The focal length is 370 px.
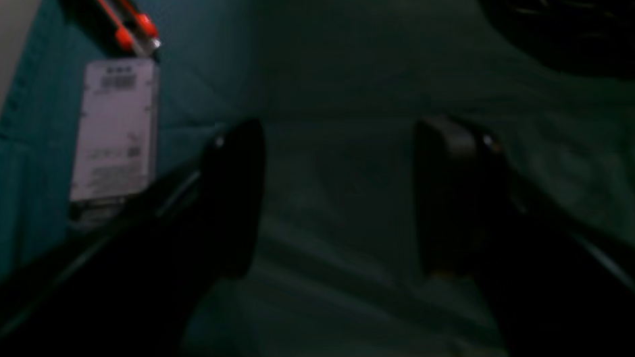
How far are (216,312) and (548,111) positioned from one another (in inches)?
12.05

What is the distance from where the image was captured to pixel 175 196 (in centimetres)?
7.7

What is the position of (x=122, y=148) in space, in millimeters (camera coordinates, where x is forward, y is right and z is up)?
(255, -128, 20)

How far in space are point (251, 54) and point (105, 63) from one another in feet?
0.350

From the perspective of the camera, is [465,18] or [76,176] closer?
[76,176]

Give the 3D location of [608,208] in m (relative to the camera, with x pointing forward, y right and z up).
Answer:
(0.265, 0.227, -0.024)

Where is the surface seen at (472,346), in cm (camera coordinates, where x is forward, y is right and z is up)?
(22.2, 9.8, -10.6)

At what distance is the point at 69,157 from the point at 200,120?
0.290 feet

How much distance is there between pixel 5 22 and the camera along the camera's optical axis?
1.040 feet

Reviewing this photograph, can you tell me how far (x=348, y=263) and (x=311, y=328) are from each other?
47 mm

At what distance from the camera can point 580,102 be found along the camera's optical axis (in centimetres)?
30.7

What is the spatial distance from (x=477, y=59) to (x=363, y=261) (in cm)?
21.7

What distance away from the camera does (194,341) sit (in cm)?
22.1

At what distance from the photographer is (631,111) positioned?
12.01 inches

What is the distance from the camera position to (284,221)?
254mm

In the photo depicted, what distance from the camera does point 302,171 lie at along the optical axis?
0.271m

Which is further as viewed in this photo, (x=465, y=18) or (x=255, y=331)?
(x=465, y=18)

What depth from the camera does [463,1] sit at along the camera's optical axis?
0.355m

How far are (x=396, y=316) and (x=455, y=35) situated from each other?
0.259 meters

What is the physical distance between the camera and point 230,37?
322mm

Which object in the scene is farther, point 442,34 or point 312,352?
point 442,34
